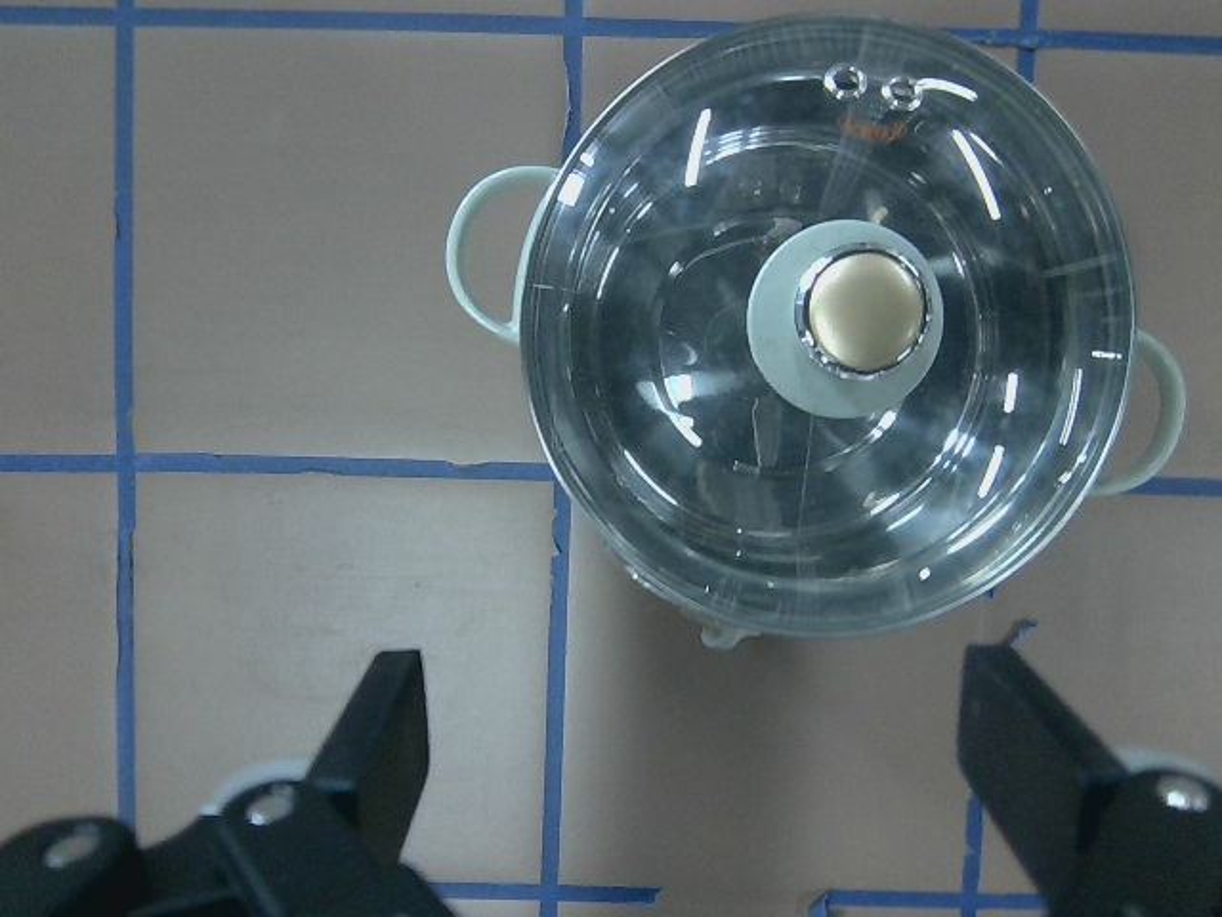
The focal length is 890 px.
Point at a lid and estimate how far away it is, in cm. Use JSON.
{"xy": [829, 285], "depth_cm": 28.7}
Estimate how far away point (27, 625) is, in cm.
49.2
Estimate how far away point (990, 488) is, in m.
0.374
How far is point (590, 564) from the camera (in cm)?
49.2
